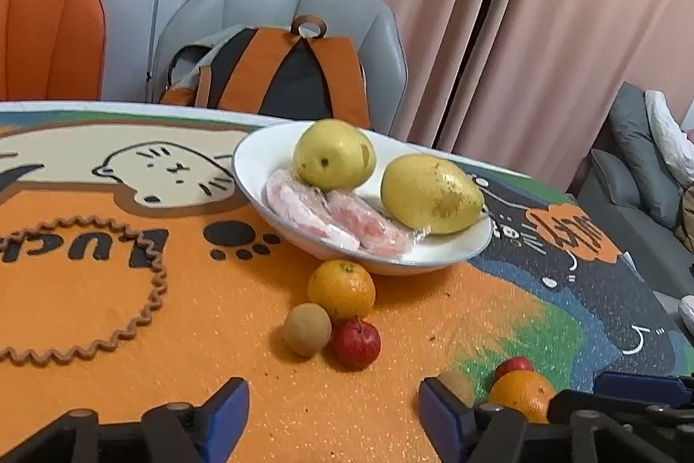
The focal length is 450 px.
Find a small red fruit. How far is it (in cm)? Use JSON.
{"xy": [356, 343], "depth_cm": 23.7}
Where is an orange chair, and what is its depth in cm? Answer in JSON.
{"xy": [7, 33], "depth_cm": 65.3}
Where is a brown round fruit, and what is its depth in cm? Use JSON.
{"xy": [306, 329], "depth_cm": 23.3}
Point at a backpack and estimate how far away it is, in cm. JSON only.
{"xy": [281, 68], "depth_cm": 69.2}
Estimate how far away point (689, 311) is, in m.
0.912
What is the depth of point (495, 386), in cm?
22.8
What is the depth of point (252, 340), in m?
0.243
